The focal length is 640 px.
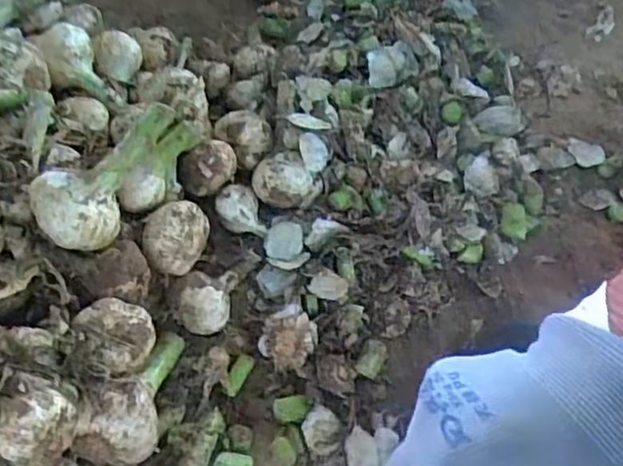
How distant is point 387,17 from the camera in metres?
0.675

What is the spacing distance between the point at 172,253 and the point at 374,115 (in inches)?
9.15

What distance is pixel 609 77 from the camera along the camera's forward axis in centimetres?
72.5

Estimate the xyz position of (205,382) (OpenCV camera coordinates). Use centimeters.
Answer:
(-8.0, 11.3, 48.2)

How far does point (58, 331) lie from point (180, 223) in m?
0.113

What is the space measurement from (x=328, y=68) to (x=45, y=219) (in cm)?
30.0

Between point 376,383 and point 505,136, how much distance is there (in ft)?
0.895

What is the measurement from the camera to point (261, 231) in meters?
0.549

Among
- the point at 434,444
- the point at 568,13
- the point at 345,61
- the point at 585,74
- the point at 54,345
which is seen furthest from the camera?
the point at 568,13

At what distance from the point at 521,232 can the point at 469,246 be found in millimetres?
59

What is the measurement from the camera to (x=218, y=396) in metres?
0.480

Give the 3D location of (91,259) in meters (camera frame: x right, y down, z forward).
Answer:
(-0.150, 0.018, 0.433)

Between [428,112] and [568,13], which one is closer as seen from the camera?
[428,112]

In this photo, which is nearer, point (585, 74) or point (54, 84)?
point (54, 84)

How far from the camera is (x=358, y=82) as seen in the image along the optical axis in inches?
23.38

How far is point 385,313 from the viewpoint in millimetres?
527

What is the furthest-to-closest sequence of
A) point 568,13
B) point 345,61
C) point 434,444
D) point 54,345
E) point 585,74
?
point 568,13
point 585,74
point 345,61
point 54,345
point 434,444

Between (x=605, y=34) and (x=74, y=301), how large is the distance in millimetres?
680

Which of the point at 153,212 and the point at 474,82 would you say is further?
the point at 474,82

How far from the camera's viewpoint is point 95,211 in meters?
0.411

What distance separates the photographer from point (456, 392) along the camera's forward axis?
0.263 m

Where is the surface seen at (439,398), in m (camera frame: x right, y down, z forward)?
(0.053, 0.069, 0.263)

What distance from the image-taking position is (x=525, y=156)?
1.970 feet
